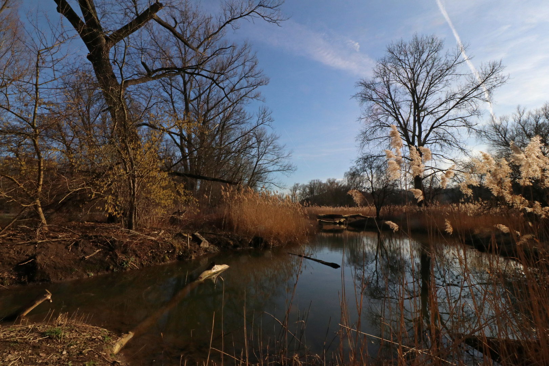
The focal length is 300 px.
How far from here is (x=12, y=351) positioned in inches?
87.5

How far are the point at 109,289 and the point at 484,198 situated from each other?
31.0ft

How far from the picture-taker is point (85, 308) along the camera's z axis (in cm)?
396

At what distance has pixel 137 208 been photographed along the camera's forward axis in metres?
7.18

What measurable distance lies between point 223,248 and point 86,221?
3561 millimetres

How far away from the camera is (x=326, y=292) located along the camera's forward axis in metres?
4.96

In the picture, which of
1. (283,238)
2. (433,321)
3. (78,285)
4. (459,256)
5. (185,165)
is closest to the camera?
(433,321)

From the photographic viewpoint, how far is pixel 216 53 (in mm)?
10875

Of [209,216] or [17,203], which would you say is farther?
[209,216]

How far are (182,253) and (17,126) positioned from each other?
413cm

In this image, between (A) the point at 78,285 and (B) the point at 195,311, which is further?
(A) the point at 78,285

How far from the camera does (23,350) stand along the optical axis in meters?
2.28

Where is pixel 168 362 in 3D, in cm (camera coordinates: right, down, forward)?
(-98, 167, 276)

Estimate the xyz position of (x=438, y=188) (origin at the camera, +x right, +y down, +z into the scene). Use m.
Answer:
(2.41, 0.08, 4.36)

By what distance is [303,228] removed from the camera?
1057 centimetres

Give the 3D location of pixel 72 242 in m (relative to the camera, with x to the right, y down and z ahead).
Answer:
(-3.93, 1.16, 5.75)

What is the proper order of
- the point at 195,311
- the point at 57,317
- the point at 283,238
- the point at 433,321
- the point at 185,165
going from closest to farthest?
1. the point at 433,321
2. the point at 57,317
3. the point at 195,311
4. the point at 283,238
5. the point at 185,165

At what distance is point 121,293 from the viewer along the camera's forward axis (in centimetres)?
470

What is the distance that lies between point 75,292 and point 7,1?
6551 millimetres

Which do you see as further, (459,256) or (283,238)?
(283,238)

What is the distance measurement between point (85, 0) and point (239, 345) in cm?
902

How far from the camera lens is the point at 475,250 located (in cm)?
730

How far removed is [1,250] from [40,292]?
49.2 inches
